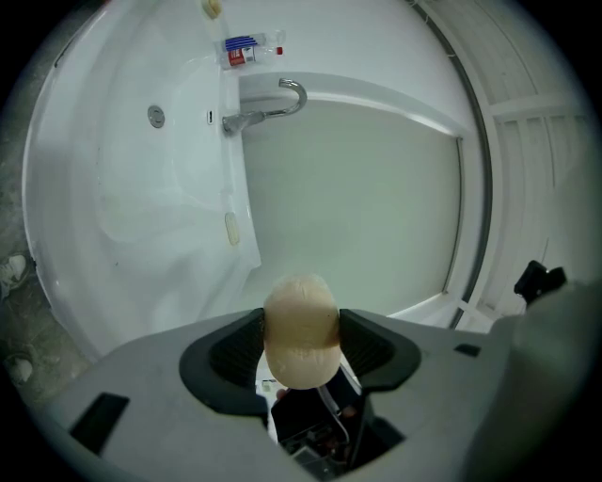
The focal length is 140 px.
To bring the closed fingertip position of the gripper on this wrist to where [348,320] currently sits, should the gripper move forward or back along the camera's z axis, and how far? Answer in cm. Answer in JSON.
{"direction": "back", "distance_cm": 3.5}

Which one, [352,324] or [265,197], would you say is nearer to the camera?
[352,324]

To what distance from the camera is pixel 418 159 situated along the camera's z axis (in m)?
0.726

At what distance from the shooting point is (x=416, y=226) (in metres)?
0.855

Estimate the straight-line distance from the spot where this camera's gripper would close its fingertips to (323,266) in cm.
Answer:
72.2

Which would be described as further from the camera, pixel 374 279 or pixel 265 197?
pixel 374 279

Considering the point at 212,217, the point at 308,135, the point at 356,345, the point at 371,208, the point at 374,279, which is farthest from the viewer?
the point at 374,279

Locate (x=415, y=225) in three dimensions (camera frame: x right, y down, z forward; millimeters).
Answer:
(816, -107, 852)

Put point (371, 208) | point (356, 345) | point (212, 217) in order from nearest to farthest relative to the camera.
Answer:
1. point (356, 345)
2. point (212, 217)
3. point (371, 208)

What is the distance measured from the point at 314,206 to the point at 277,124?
45.2cm

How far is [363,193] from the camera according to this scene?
2.404 feet

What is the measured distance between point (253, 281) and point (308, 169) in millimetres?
675

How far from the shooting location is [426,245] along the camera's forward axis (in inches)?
36.33

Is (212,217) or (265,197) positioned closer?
(212,217)

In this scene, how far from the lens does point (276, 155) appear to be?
617 mm

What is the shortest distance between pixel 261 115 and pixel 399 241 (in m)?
1.021

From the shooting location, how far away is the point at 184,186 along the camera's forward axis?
226 millimetres

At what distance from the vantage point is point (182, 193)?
0.725 feet

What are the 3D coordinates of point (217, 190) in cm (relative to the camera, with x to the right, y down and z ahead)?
(-23.4, -14.0, 35.5)

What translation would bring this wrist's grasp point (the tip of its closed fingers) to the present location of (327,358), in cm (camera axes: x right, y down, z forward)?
(1.0, 2.6, -3.1)

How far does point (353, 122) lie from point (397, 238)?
764mm

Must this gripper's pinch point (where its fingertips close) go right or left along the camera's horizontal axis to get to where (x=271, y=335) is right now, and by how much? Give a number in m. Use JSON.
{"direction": "left", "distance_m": 0.028}

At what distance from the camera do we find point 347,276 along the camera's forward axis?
86.1cm

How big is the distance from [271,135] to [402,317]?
1654mm

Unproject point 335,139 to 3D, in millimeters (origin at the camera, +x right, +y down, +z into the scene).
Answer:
(178, -520, 634)

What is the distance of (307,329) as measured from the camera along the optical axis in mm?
82

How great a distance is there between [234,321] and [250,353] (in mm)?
24
